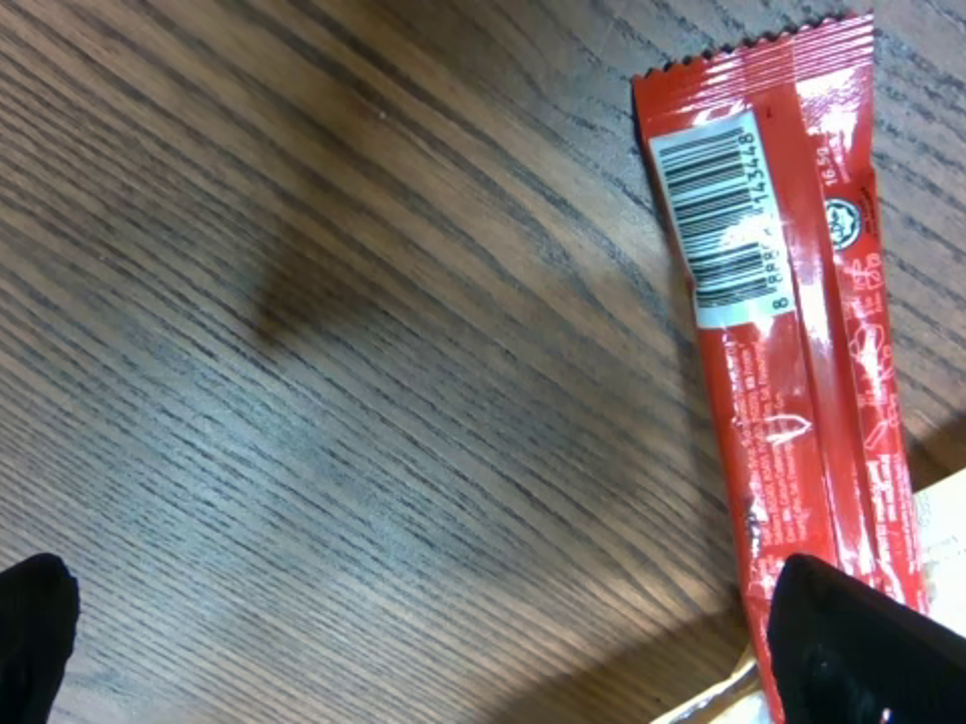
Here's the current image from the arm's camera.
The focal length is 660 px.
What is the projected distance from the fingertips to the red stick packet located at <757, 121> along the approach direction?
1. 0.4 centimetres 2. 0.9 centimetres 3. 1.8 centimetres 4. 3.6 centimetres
4. 3.6 centimetres
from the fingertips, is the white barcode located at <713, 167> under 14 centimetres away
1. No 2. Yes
2. Yes
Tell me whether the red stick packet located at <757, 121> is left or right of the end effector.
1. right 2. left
1. right
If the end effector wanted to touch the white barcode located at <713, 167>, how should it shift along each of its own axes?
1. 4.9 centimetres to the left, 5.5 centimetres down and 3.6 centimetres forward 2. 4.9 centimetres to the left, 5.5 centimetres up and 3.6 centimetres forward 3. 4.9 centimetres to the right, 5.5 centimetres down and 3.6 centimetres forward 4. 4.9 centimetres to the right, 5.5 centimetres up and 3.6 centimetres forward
4. 4.9 centimetres to the right, 5.5 centimetres up and 3.6 centimetres forward
